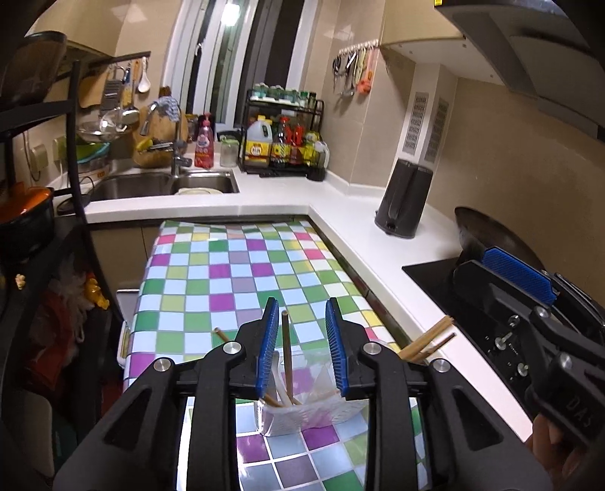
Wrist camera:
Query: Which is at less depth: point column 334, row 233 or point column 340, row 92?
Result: Point column 334, row 233.
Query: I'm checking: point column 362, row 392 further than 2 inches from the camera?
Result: Yep.
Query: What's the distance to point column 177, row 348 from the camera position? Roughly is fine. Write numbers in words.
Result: Twelve inches.
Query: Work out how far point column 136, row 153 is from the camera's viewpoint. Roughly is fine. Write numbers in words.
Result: Thirty-four inches.
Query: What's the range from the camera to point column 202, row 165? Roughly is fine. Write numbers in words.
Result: Forty-one inches.
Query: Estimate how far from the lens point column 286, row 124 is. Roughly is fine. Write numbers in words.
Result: Forty-one inches.
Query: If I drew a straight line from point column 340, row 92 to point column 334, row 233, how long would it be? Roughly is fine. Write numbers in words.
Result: Twenty-nine inches.
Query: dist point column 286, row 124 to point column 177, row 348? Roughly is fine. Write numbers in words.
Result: Forty-two inches.
